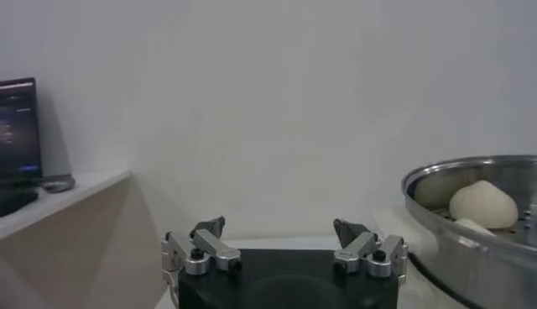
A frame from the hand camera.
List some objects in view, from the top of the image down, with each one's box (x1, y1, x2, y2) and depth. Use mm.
black computer monitor: [0, 78, 42, 186], 702 mm
metal steamer pot: [402, 155, 537, 309], 216 mm
black computer mouse: [40, 175, 76, 193], 582 mm
white steamed bun: [450, 181, 518, 228], 366 mm

